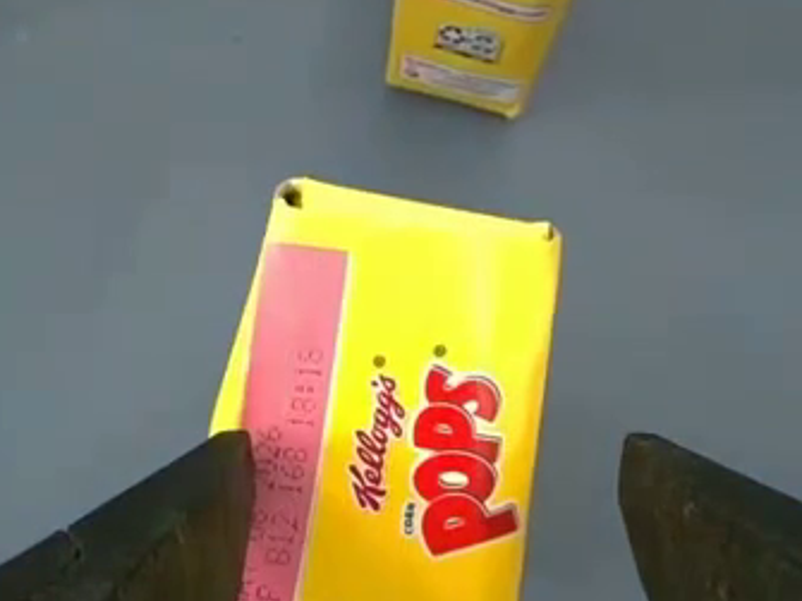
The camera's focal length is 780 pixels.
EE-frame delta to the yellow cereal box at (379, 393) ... left by 0.9 centimetres, up by 1.2 centimetres and back by 0.1 centimetres
